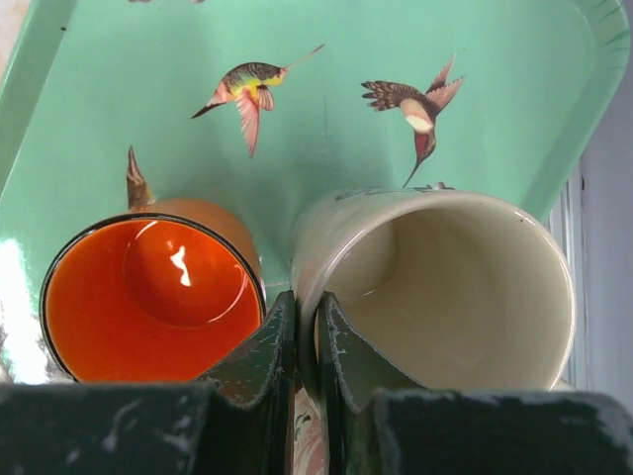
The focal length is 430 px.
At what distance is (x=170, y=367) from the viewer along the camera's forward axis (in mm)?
212

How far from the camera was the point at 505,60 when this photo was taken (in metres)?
0.261

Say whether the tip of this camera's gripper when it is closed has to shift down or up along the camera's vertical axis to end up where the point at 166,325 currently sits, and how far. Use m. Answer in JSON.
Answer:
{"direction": "down", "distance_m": 0.030}

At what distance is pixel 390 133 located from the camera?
0.853ft

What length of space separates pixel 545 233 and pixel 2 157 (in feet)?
0.867

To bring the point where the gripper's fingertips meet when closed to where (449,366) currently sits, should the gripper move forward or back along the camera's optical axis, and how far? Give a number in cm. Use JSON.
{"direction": "forward", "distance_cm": 2.8}

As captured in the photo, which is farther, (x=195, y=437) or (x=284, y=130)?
(x=284, y=130)

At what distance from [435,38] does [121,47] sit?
0.179 metres

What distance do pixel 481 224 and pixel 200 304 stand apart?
0.559 feet

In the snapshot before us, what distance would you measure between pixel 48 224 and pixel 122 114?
2.97 inches

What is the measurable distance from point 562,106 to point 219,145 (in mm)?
218

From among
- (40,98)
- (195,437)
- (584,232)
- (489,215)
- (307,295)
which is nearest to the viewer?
(195,437)

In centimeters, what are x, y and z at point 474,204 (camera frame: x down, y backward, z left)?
(-1.1, -14.1, -5.2)

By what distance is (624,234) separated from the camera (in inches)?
11.78

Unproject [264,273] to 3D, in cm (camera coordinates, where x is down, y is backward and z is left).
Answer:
(2.2, -26.6, 3.2)

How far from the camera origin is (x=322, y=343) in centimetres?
10.4

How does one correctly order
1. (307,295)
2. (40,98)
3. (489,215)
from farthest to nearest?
1. (40,98)
2. (489,215)
3. (307,295)

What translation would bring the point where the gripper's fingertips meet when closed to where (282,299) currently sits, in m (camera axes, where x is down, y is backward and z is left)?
(-0.002, 0.017, 0.008)

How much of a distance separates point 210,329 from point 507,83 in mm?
236

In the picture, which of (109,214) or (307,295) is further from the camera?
(109,214)

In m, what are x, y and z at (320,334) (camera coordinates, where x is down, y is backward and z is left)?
(0.025, -0.109, -0.001)

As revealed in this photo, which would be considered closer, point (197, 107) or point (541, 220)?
point (197, 107)

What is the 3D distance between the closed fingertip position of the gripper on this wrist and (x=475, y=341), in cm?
7.6

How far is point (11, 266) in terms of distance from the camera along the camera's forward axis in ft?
0.805

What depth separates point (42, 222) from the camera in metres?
0.243

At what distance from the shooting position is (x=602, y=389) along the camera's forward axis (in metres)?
0.351

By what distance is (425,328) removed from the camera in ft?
0.659
